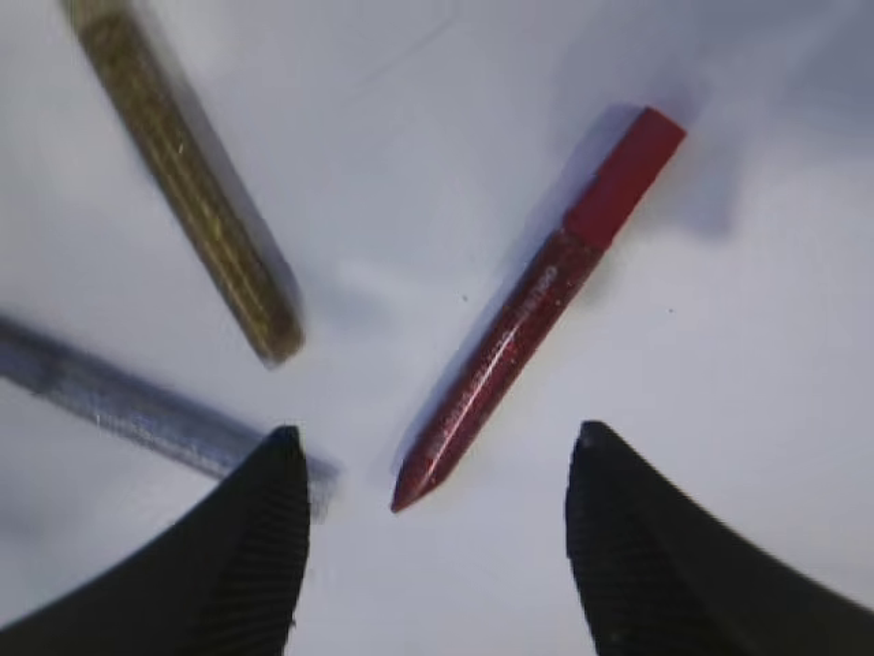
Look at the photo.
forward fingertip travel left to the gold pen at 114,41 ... 8.6 cm
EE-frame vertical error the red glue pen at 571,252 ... 1.7 cm up
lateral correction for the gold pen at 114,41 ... left
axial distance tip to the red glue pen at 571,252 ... 5.3 cm
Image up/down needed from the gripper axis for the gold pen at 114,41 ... up
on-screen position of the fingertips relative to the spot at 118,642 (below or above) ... above
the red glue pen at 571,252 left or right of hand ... right
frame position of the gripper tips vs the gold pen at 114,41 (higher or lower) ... lower
